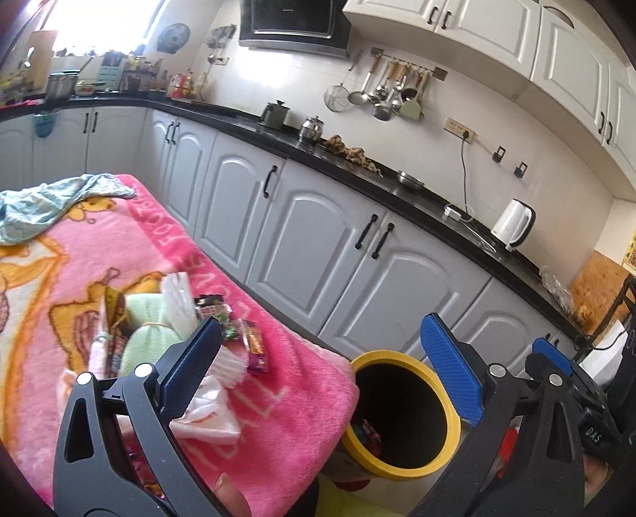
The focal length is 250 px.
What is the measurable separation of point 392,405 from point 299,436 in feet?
1.183

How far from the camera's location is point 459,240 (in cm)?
62.0

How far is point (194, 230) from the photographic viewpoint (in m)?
1.152

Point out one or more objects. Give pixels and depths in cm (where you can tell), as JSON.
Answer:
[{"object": "white kettle", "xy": [513, 225], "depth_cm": 81.4}, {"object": "light blue cloth", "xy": [44, 199]}, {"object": "white ribbed plastic bag", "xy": [179, 294], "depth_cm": 22.5}, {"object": "black worktop", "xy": [437, 199]}, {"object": "crumpled white wrapper", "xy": [211, 414], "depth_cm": 16.6}, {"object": "pale green tied bag", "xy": [149, 338], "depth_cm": 20.2}]

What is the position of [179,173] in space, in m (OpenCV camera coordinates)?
(-0.730, -0.422, 1.100)

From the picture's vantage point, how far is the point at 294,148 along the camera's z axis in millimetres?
776

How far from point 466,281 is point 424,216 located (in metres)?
0.245

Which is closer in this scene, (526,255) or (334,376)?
(334,376)

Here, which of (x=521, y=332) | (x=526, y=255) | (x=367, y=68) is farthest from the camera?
(x=367, y=68)

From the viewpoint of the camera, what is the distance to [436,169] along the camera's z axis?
3.530 feet

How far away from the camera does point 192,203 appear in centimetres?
110.7

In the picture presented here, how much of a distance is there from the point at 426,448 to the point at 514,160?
4.165 ft

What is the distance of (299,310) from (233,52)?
1.933 m

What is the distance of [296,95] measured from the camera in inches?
50.12

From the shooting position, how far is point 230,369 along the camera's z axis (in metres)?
0.221

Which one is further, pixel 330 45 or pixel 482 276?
pixel 330 45

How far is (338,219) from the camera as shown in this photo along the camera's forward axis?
790mm

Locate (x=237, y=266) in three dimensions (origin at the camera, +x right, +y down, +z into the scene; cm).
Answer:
(-36.5, 6.2, 107.1)
